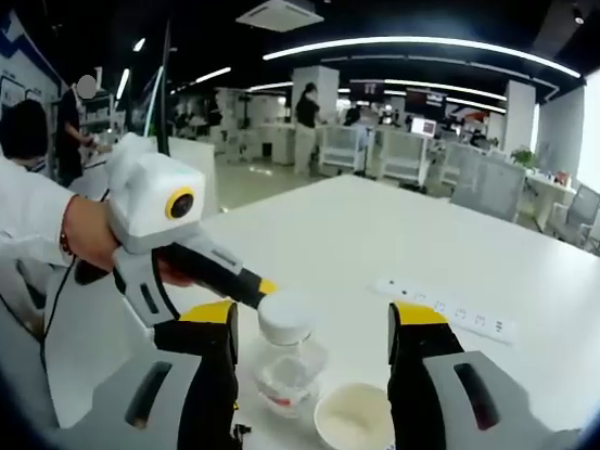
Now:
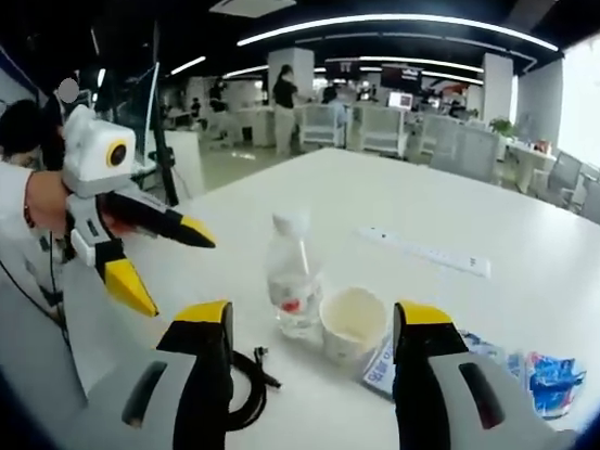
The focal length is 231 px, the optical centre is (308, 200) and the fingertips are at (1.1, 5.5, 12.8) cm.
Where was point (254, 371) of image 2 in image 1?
[233, 447]
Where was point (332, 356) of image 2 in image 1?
[325, 445]
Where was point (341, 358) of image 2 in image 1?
[334, 449]
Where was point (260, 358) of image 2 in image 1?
[241, 437]
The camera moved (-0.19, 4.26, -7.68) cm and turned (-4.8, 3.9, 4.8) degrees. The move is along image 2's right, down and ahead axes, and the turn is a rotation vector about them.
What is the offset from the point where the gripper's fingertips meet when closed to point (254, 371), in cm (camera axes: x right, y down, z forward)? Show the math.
In image 1: (233, 447)
Lens distortion: too large to triangulate
Depth ≈ 19.7 cm
Right of the camera ≈ -5.9 cm
Down from the camera ≈ 18.9 cm
Offset = (right, down, depth) - fingertips = (-5.9, 18.9, 19.7) - (1.1, 5.5, 12.8) = (-7.0, 13.4, 6.9) cm
Between the fingers? no
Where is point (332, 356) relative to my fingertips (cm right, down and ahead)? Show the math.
In image 1: (325, 445)
Lens distortion: too large to triangulate
Depth ≈ 21.4 cm
Right of the camera ≈ 2.7 cm
Down from the camera ≈ 17.5 cm
Offset = (right, down, depth) - fingertips = (2.7, 17.5, 21.4) - (1.1, 5.5, 12.8) = (1.6, 12.0, 8.6) cm
Between the fingers? no
